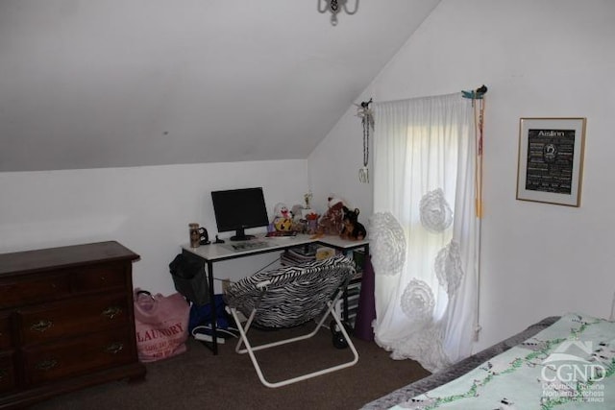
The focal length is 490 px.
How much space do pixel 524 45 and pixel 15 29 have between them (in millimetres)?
2649

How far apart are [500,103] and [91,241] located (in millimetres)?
2940

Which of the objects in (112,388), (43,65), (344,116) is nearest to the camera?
(43,65)

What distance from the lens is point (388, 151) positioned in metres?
3.56

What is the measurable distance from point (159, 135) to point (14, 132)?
0.89 metres

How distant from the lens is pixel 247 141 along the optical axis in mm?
4004

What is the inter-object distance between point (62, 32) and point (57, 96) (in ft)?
1.66

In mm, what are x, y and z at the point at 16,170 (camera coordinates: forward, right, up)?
(3270, -1936, 230)

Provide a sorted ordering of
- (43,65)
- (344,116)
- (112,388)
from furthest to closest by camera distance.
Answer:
(344,116) → (112,388) → (43,65)

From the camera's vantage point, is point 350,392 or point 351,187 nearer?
point 350,392

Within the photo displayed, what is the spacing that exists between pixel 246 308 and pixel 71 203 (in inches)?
58.5

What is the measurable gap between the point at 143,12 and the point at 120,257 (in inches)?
57.5

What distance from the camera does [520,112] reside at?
2.84 metres

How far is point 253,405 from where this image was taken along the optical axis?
114 inches

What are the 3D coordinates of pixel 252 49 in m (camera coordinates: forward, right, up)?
(3.03, -0.34, 0.96)

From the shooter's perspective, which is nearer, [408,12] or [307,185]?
[408,12]

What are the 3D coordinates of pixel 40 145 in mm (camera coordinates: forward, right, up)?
(3152, -1713, 383)

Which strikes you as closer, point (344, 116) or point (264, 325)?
point (264, 325)

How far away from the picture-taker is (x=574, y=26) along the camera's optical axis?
2.54 metres

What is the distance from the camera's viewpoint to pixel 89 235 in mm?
3570

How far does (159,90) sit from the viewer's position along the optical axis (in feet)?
10.1

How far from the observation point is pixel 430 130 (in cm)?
324

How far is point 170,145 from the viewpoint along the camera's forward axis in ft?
12.0
